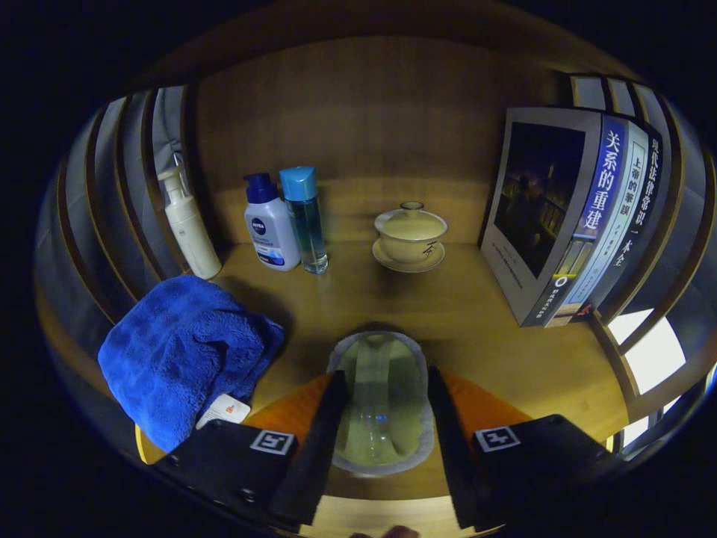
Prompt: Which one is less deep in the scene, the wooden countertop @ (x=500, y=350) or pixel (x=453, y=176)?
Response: The closer one is the wooden countertop @ (x=500, y=350).

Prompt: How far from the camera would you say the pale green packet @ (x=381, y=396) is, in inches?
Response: It's about 4.6 inches away.

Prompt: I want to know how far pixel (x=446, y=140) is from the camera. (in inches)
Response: Its depth is about 10.2 inches.

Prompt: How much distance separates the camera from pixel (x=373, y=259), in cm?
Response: It's roughly 33.6 centimetres from the lens.

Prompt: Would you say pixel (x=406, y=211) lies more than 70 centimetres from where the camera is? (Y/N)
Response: N

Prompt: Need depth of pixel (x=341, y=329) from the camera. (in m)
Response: Roughly 0.234 metres from the viewpoint.

